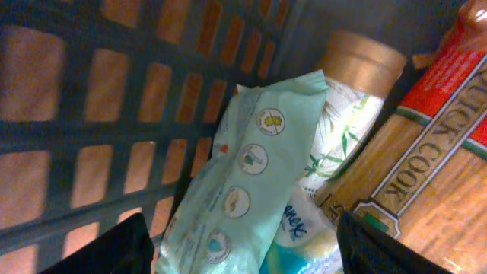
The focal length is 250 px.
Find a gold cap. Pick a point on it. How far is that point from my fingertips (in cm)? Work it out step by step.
Where the fingertips would meet: pixel (241, 225), depth ≈ 9.5 cm
Gold cap: pixel (362, 63), depth ≈ 13.5 cm
Forward = object depth − fingertip depth = 13.5 − 9.5 = 4.0 cm
Right of the fingertips ≈ 6.6 cm
Down from the fingertips ≈ -7.4 cm
Straight-line distance = √(forward² + right² + down²) = √(4.0² + 6.6² + (-7.4)²) = 10.7 cm
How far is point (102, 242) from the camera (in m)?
0.069
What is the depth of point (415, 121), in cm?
13.2
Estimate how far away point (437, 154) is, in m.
0.124
